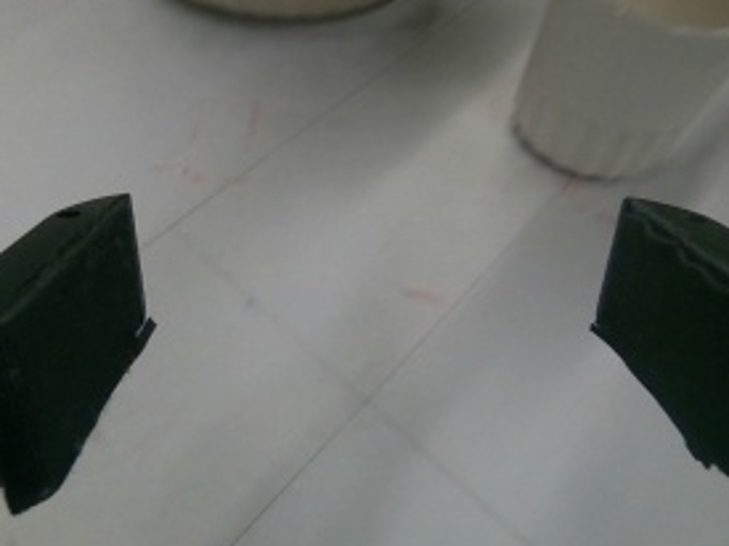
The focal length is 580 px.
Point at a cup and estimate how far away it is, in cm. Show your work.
Pixel: (634, 70)
Opposite edges: (541, 22), (721, 87)
Apparent span = sqrt((721 - 541)^2 + (87 - 22)^2) = 191 px
Physical span ≈ 6.0 cm
Depth = focal length * physical span / apparent span = 580 * 6.0 / 191 = 18.2 cm
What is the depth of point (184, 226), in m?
0.20
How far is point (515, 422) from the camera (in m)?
0.17
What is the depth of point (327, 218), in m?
0.21
